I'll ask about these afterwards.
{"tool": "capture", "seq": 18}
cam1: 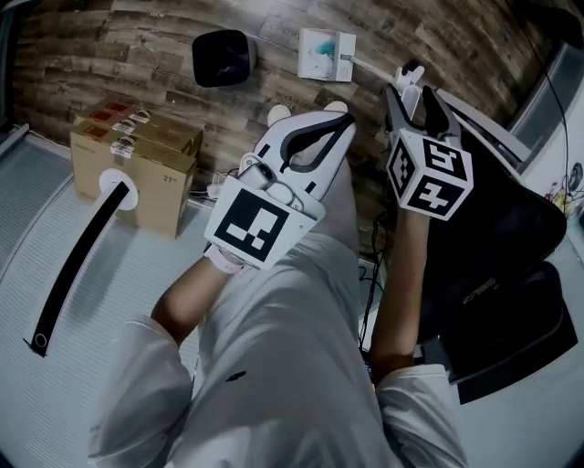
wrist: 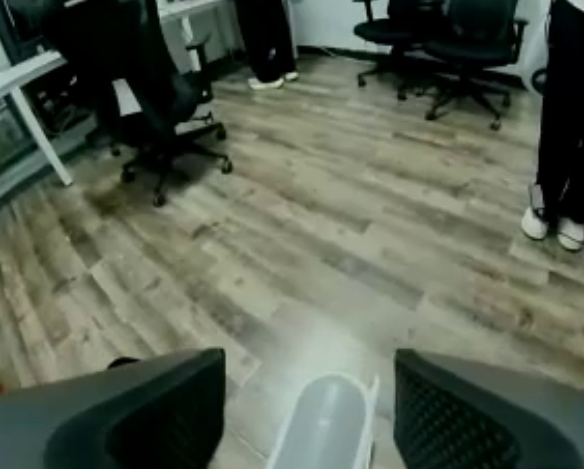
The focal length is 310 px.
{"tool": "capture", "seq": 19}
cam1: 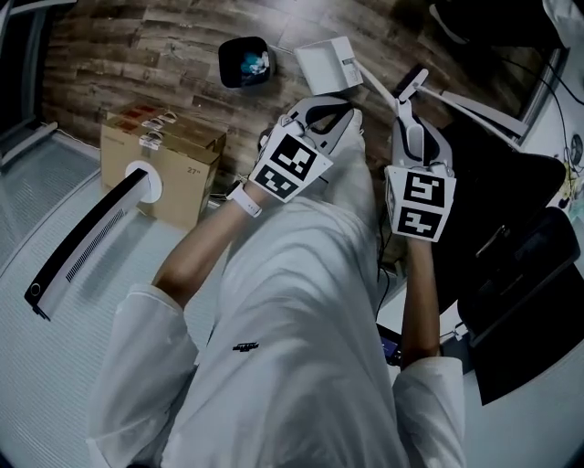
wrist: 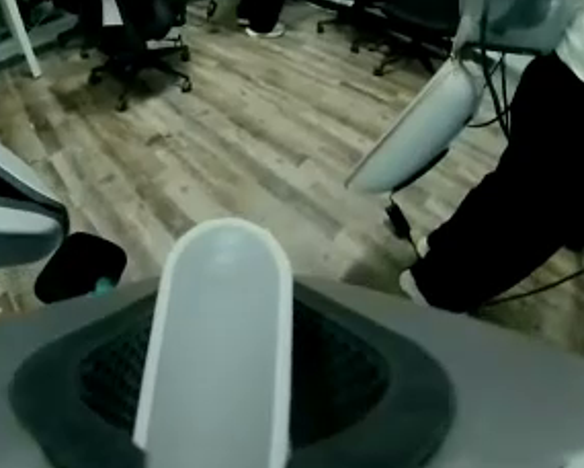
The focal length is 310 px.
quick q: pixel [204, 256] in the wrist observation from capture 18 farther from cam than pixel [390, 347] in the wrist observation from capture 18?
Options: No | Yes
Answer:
Yes
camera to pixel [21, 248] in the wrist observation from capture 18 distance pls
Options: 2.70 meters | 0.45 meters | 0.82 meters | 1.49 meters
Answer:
1.49 meters
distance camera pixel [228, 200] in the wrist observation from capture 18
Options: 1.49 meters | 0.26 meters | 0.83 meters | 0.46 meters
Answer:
1.49 meters
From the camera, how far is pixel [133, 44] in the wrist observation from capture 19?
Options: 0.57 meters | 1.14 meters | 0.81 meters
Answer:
1.14 meters
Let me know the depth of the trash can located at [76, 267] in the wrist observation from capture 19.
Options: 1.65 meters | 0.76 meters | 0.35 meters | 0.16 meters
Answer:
0.76 meters
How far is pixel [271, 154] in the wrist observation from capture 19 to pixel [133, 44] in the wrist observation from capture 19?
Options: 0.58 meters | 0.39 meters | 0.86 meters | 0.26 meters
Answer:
0.86 meters
